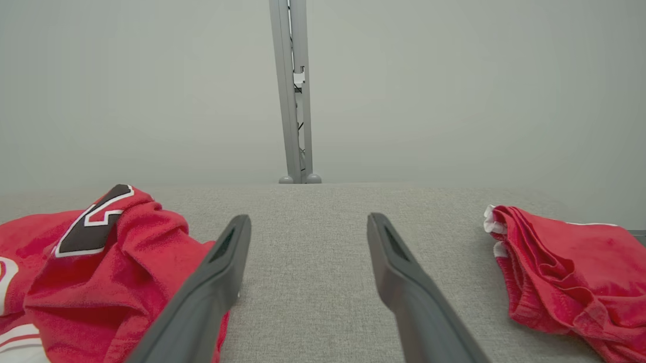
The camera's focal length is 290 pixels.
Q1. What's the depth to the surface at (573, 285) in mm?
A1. Its depth is about 201 mm.

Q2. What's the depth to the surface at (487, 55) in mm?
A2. Its depth is about 628 mm.

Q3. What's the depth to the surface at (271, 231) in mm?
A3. Its depth is about 335 mm.

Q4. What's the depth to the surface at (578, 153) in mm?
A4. Its depth is about 717 mm.

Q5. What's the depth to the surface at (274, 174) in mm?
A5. Its depth is about 756 mm.

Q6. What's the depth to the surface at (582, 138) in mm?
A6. Its depth is about 700 mm.

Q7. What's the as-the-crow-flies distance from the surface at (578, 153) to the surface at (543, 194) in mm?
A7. They're about 408 mm apart.

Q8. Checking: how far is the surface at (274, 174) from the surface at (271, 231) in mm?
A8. About 434 mm, straight-line.

